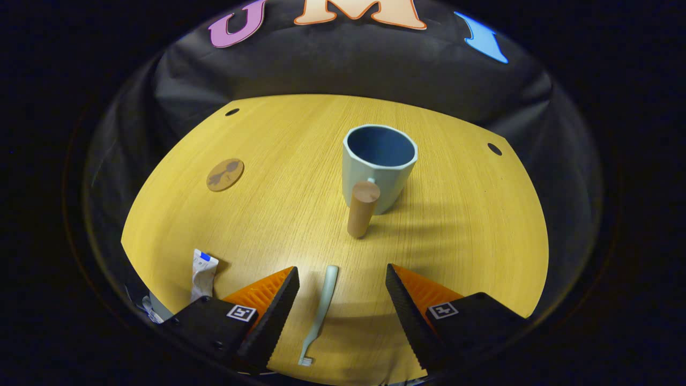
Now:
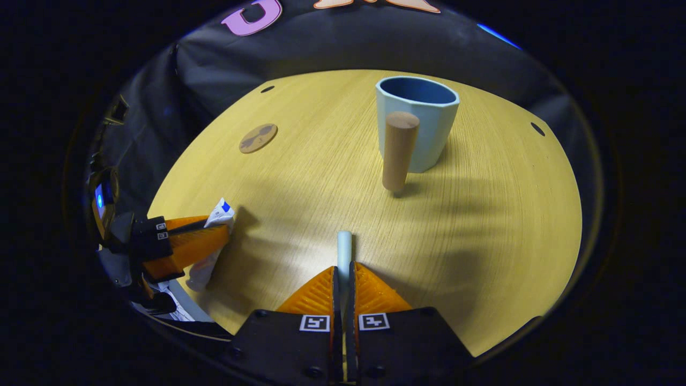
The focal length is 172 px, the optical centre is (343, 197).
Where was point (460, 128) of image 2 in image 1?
[417, 164]
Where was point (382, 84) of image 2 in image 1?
[349, 139]
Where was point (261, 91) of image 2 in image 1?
[226, 114]
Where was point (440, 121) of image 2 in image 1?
[398, 176]
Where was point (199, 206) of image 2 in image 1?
[173, 242]
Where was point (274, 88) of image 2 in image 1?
[238, 112]
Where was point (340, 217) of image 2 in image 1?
[313, 259]
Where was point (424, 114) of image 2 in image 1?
[384, 177]
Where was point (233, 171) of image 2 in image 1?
[205, 209]
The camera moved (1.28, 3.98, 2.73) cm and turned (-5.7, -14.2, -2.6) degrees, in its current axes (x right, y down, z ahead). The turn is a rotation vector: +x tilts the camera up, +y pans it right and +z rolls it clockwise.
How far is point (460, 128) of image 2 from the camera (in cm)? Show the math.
Same point in image 1: (417, 164)
Lens distortion: too large to triangulate
Estimated depth ≈ 20.9 cm
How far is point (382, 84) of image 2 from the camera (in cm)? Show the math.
Same point in image 1: (349, 139)
Lens distortion: too large to triangulate
Estimated depth ≈ 13.2 cm
